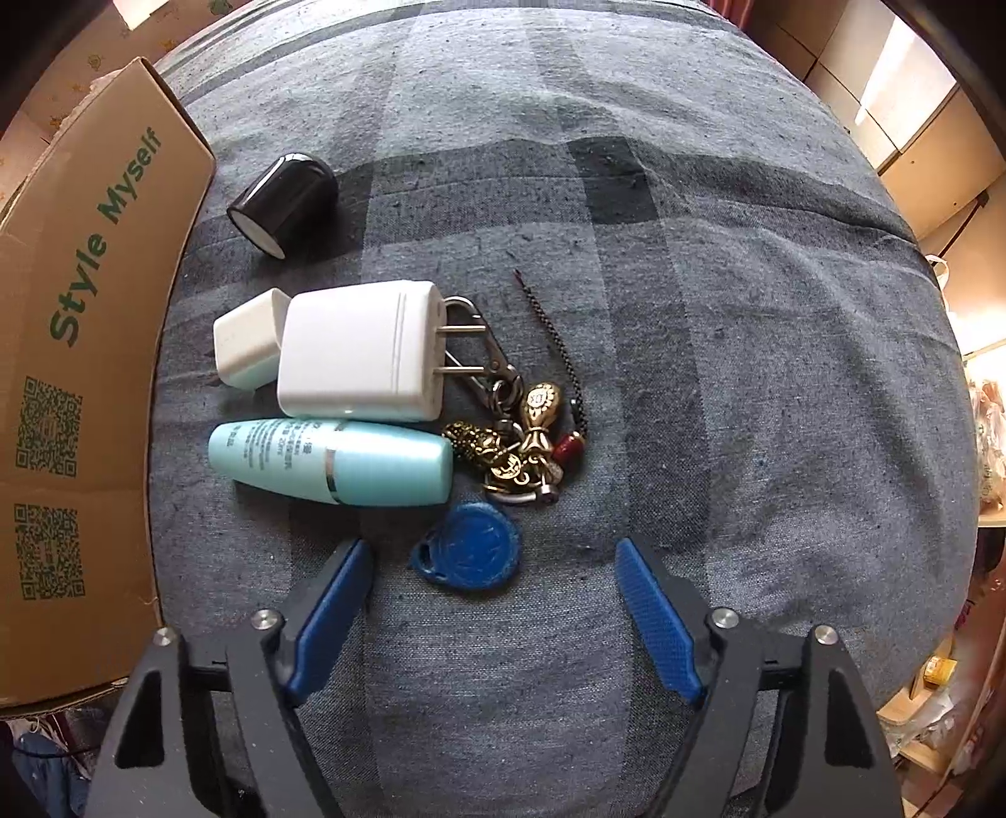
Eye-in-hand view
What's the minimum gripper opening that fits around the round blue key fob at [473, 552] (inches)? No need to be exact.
approx. 1 inch
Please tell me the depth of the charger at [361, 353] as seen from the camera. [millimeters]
approx. 104 millimeters
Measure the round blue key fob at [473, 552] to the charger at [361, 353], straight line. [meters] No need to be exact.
approx. 0.07 meters
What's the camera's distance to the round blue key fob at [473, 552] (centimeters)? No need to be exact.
approx. 11 centimeters
